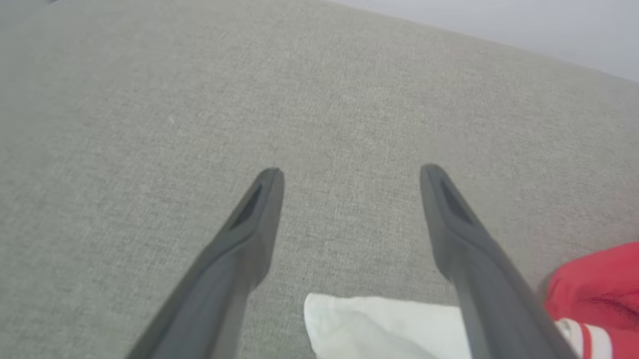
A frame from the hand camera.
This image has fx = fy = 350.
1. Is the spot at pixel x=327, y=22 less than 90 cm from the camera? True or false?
True.
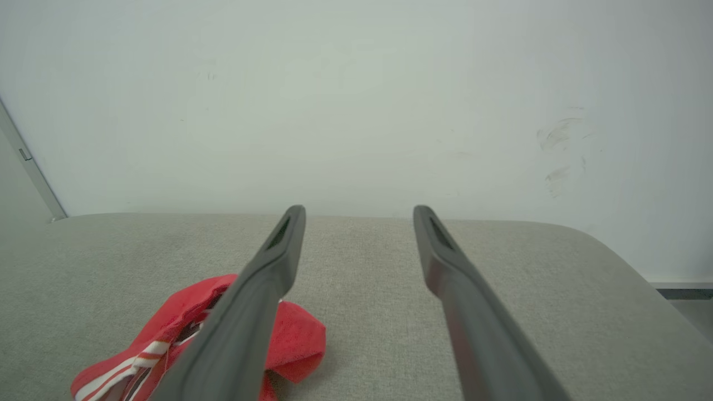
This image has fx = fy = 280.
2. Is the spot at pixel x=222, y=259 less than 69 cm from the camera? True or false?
True.
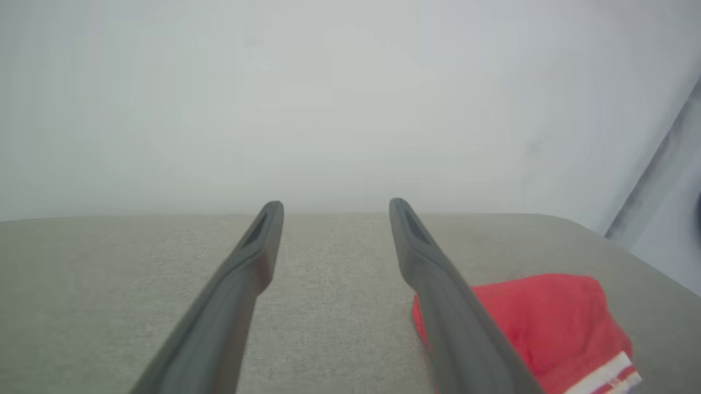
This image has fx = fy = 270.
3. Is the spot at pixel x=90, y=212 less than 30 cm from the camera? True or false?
False.
